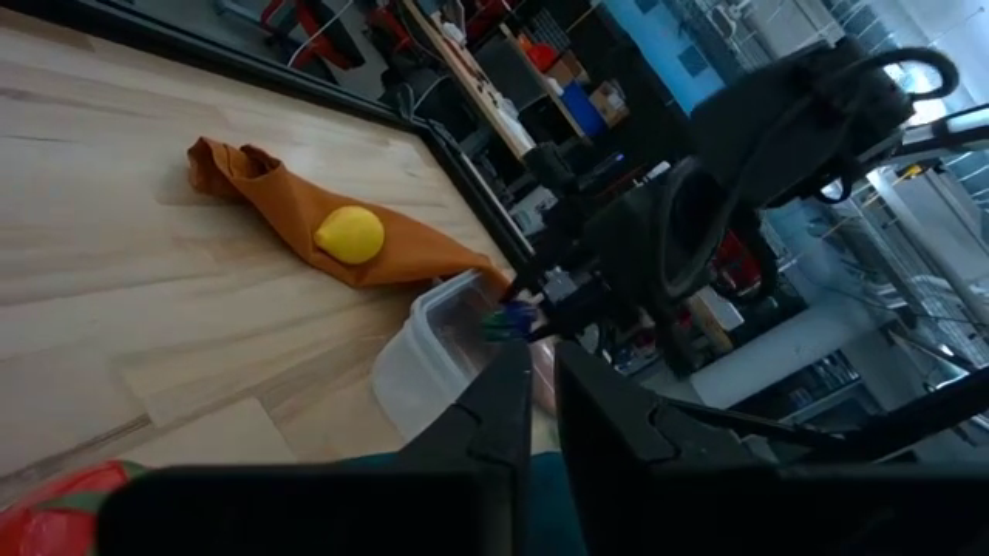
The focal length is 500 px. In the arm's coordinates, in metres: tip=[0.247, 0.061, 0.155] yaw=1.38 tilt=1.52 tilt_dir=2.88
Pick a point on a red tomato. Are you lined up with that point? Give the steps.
Red tomato: at (50, 522)
Where the gripper would land, going straight down: below the picture
Offset right in the picture ≈ -0.040 m
Offset up in the picture ≈ -0.001 m
Picture right, in the arm's axes = (cos(yaw), sin(yaw)) = (cos(1.38), sin(1.38)) = (0.190, 0.982)
Picture up, in the arm's axes = (-sin(yaw), cos(yaw)) = (-0.982, 0.190)
Move = offset right × picture right + offset up × picture up = -0.040 × (0.190, 0.982) + (-0.001) × (-0.982, 0.190) = (-0.007, -0.039) m
New position = tip + move = (0.247, 0.061) + (-0.007, -0.039) = (0.240, 0.022) m
Distance to move = √((-0.007)² + (-0.039)²) = 0.040 m
Lined up (within 0.02 m)? 0.040 ≥ 0.02, so no
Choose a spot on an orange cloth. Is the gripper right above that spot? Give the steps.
Orange cloth: at (235, 175)
Where the gripper would land, going straight down: below the picture
Offset right in the picture ≈ -0.100 m
Offset up in the picture ≈ 0.208 m
Picture right, in the arm's axes = (cos(yaw), sin(yaw)) = (cos(1.38), sin(1.38)) = (0.190, 0.982)
Picture up, in the arm's axes = (-sin(yaw), cos(yaw)) = (-0.982, 0.190)
Move = offset right × picture right + offset up × picture up = -0.100 × (0.190, 0.982) + 0.208 × (-0.982, 0.190) = (-0.223, -0.059) m
New position = tip + move = (0.247, 0.061) + (-0.223, -0.059) = (0.024, 0.002) m
Distance to move = √((-0.223)² + (-0.059)²) = 0.231 m
Lined up (within 0.02 m)? 0.231 ≥ 0.02, so no
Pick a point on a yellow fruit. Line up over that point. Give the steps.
Yellow fruit: at (348, 237)
Where the gripper would land, going straight down: below the picture
Offset right in the picture ≈ -0.025 m
Offset up in the picture ≈ 0.253 m
Picture right, in the arm's axes = (cos(yaw), sin(yaw)) = (cos(1.38), sin(1.38)) = (0.190, 0.982)
Picture up, in the arm's axes = (-sin(yaw), cos(yaw)) = (-0.982, 0.190)
Move = offset right × picture right + offset up × picture up = -0.025 × (0.190, 0.982) + 0.253 × (-0.982, 0.190) = (-0.253, 0.024) m
New position = tip + move = (0.247, 0.061) + (-0.253, 0.024) = (-0.006, 0.085) m
Distance to move = √((-0.253)² + 0.024²) = 0.254 m
Lined up before moving (within 0.02 m)? 0.254 ≥ 0.02, so no
